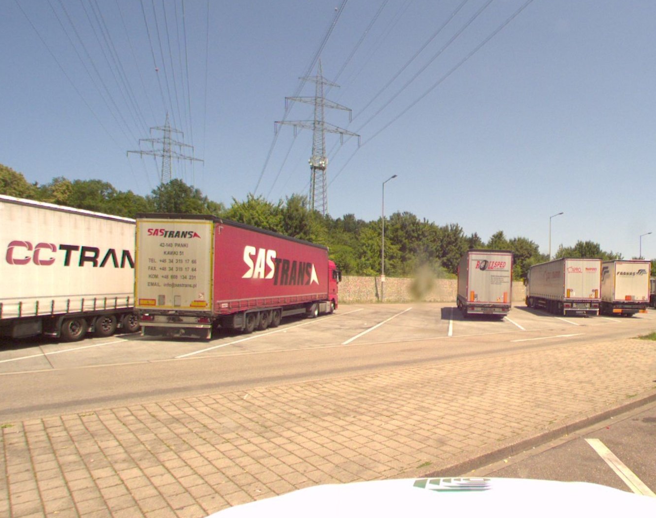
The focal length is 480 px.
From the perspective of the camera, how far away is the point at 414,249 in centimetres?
5596

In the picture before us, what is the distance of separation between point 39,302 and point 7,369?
371cm

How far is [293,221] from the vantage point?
48.1 m

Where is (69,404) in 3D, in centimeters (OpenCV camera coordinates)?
(-348, 208, 770)

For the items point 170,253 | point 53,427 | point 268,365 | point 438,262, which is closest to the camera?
point 53,427

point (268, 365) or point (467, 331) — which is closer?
point (268, 365)

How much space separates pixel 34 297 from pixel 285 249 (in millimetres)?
9384

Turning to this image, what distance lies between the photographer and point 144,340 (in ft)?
56.8

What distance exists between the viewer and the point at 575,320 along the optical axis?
84.5 ft

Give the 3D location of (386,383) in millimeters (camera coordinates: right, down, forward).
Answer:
(977, 1981, 7576)

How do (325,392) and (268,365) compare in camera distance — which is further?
(268,365)

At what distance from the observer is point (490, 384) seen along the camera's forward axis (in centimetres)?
716

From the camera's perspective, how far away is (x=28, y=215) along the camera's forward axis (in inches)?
607

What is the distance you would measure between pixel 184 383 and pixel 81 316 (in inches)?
380

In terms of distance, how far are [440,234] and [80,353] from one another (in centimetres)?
4886

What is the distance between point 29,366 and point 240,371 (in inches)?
210

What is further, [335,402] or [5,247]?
[5,247]

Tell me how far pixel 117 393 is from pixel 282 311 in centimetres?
1420

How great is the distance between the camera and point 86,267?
17.3 meters

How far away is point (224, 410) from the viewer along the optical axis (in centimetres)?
625

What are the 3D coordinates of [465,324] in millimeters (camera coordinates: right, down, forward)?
(7122, 3296, 23461)

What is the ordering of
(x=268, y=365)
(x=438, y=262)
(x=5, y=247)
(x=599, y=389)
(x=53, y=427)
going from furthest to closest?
(x=438, y=262), (x=5, y=247), (x=268, y=365), (x=599, y=389), (x=53, y=427)

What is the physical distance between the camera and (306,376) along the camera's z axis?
9141 mm
